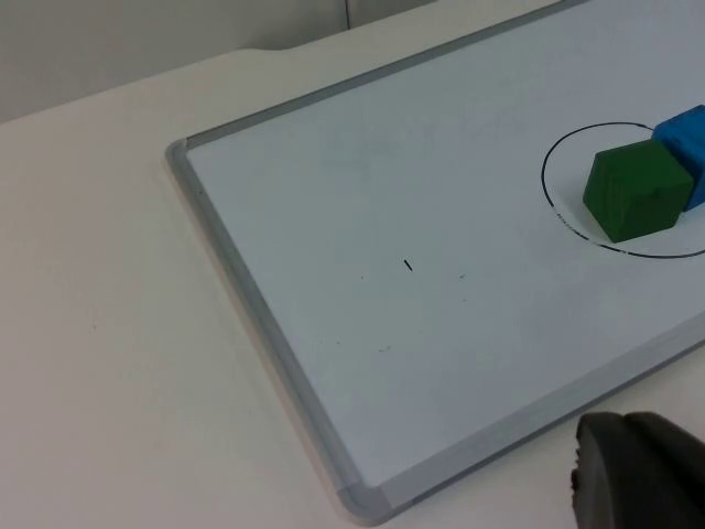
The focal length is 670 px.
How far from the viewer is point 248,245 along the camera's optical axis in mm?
536

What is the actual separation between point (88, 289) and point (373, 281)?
0.218m

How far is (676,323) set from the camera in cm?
45.8

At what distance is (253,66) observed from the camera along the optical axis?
2.319ft

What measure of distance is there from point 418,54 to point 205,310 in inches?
14.29

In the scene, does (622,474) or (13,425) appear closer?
(622,474)

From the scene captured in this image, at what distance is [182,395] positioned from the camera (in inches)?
17.75

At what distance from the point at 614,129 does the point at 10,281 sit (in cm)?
51.4

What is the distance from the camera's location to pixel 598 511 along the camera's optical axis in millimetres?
107

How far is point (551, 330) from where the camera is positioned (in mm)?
461

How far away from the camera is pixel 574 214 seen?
0.530 meters

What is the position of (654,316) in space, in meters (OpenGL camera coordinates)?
(0.202, -0.027, -0.463)

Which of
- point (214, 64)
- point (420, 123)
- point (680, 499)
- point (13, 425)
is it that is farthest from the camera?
point (214, 64)

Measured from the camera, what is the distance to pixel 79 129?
655 mm

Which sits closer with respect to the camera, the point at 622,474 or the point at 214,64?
the point at 622,474

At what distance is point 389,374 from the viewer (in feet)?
1.471

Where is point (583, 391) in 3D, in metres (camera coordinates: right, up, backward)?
(0.143, -0.073, -0.430)

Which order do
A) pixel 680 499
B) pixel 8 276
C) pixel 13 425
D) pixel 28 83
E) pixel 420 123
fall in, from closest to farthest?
1. pixel 680 499
2. pixel 13 425
3. pixel 8 276
4. pixel 420 123
5. pixel 28 83

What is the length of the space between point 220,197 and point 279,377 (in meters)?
0.192

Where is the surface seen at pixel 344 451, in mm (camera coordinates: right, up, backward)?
(-8, -107, -415)

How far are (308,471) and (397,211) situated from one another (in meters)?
0.229

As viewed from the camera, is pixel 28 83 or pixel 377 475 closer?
pixel 377 475

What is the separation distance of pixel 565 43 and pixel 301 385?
1.509 ft
